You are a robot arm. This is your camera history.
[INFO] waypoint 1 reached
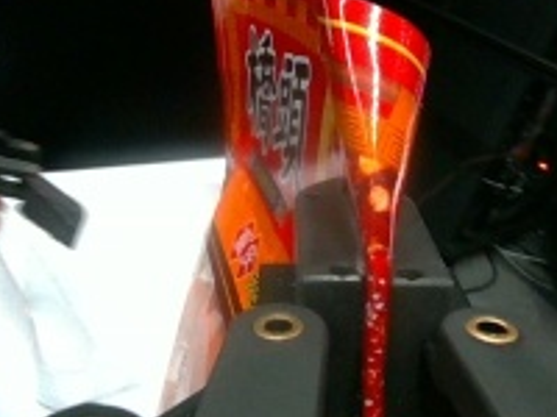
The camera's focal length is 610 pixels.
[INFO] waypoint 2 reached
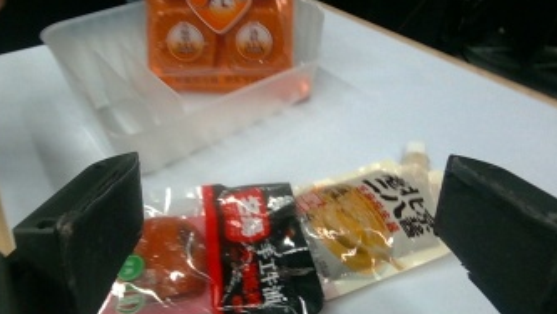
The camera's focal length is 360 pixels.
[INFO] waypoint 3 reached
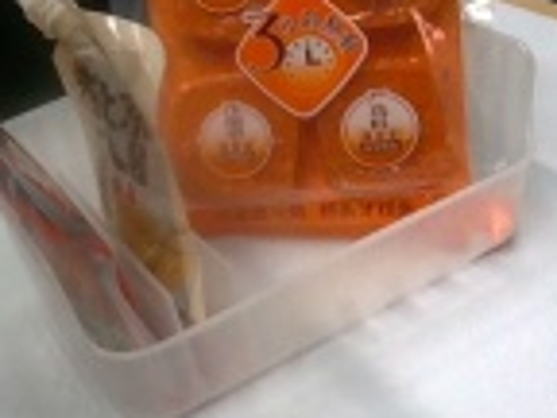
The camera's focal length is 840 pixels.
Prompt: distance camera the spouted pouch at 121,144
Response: From the viewpoint of this photo, the spouted pouch at 121,144 is 32 centimeters away.

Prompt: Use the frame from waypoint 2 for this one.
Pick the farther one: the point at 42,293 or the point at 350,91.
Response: Looking at the point at 42,293 and the point at 350,91, the one further back is the point at 350,91.

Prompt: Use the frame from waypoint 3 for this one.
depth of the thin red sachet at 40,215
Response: Relative to the camera, the thin red sachet at 40,215 sits at a depth of 32 centimeters.

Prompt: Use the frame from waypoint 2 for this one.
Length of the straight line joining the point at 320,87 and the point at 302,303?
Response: The distance separating the point at 320,87 and the point at 302,303 is roughly 27 centimeters.

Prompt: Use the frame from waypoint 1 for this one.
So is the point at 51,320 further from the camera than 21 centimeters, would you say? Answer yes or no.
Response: Yes.

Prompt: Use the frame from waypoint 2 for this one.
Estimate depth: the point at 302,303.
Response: Looking through the camera, the point at 302,303 is about 20 centimeters away.

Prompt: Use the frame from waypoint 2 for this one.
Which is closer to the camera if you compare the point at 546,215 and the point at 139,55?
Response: Out of the point at 546,215 and the point at 139,55, closest to the camera is the point at 546,215.

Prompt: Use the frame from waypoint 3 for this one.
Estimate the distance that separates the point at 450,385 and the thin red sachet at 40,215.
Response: The actual distance between the point at 450,385 and the thin red sachet at 40,215 is close to 18 centimeters.

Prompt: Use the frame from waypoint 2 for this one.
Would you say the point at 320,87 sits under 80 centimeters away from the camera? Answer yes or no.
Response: Yes.

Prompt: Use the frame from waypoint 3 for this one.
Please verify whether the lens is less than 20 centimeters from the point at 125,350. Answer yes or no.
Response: No.

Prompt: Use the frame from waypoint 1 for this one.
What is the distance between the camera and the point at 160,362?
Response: The depth of the point at 160,362 is 49 centimeters.

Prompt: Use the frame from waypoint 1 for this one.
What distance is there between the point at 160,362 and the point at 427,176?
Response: The point at 160,362 and the point at 427,176 sit about 143 centimeters from each other.

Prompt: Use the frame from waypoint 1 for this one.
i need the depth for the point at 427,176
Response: Seen from the camera, the point at 427,176 lies at a depth of 180 centimeters.

